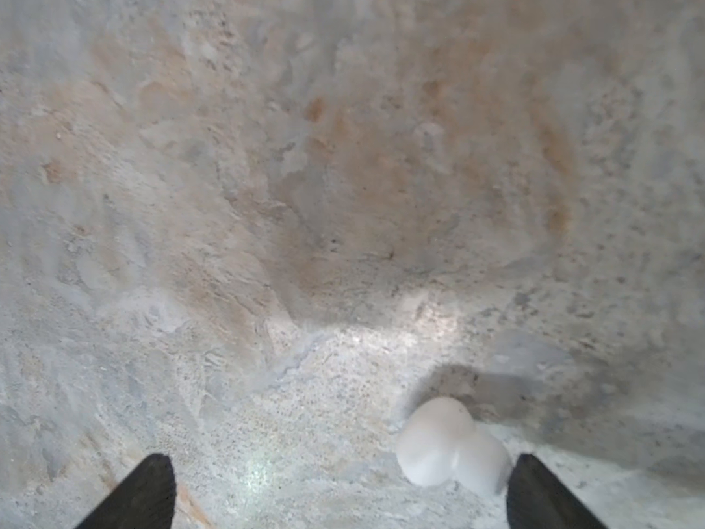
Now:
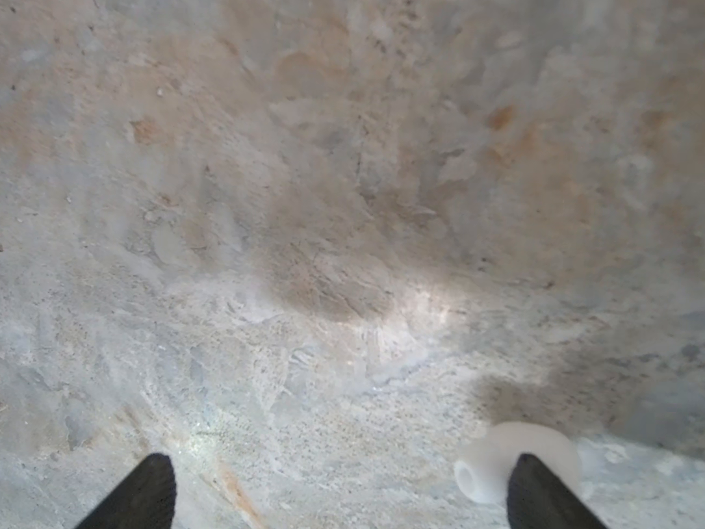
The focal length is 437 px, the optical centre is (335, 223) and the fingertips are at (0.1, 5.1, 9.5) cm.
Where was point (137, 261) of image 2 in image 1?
[69, 290]
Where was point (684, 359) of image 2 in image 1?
[518, 308]
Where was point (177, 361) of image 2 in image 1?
[117, 380]
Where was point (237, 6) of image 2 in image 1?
[100, 51]
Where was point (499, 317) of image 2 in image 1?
[359, 293]
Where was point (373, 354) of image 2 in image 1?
[268, 347]
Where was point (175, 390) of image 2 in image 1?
[121, 409]
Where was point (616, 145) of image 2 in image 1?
[409, 118]
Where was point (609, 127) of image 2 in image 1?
[400, 102]
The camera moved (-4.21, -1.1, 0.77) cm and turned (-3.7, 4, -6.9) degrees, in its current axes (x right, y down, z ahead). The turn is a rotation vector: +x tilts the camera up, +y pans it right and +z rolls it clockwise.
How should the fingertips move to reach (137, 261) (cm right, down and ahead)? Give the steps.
Same point in image 1: (69, 290)
Lens distortion: small
Without the rotation = (69, 290) rotated by (3.7, -4, 6.9) degrees = (22, 228)
Shift in x = 22 - 137 = -115 px
Pixels from centre = 22 - 335 = -313 px
Depth = (focal length × move right - pixels from centre × move ahead) / shift = (437 × (-4.21) - (-313) × 0.77) / (-115) = (-1839.77 - (-241.01)) / (-115) = -1598.76 / (-115) = 13.9 cm
Right of the camera = (x - centre x) × depth / focal length = (137 - 335) × 13.9 / 437 = -6.3 cm
Down from the camera = (y - centre y) × depth / focal length = (261 - 223) × 13.9 / 437 = 1.2 cm
From the fingertips = (right, down, depth) - fingertips = (-6.3, 1.2, 13.9) - (0.1, 5.1, 9.5) = (-6.4, -3.9, 4.4) cm
Would closing now pinch that exact spot? no
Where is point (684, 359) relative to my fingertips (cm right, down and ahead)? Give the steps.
Same point in image 1: (518, 308)
Lens distortion: small
Without the rotation = (518, 308) rotated by (3.7, -4, 6.9) degrees = (472, 296)
Shift in x = 472 - 684 = -212 px
Pixels from centre = 472 - 335 = 137 px
Depth = (focal length × move right - pixels from centre × move ahead) / shift = (437 × (-4.21) - 137 × 0.77) / (-212) = (-1839.77 - 105.49) / (-212) = -1945.26 / (-212) = 9.2 cm
Right of the camera = (x - centre x) × depth / focal length = (684 - 335) × 9.2 / 437 = 7.3 cm
Down from the camera = (y - centre y) × depth / focal length = (359 - 223) × 9.2 / 437 = 2.9 cm
From the fingertips = (right, down, depth) - fingertips = (7.3, 2.9, 9.2) - (0.1, 5.1, 9.5) = (7.2, -2.2, -0.3) cm
Would closing now pinch that exact spot? no
